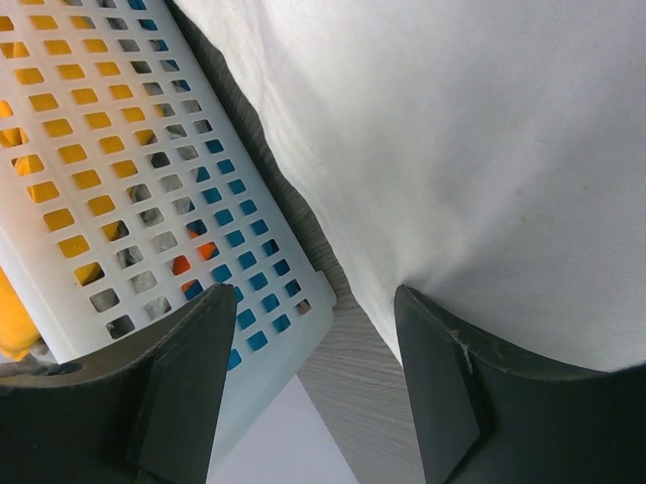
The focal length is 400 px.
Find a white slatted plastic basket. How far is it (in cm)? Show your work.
Position in the image: (117, 115)
Endpoints: (15, 286), (245, 152)
Apparent size = √((245 - 15)² + (286 - 152)²) = 266 px
Real size ≈ 10.5 cm
Distance = focal length · real size / apparent size = 400 · 10.5 / 266 = 15.8 cm
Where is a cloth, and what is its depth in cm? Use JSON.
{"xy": [458, 140], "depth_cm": 10.3}
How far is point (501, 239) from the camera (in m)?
0.11
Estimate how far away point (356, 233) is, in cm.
15.7
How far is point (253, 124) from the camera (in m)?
0.19
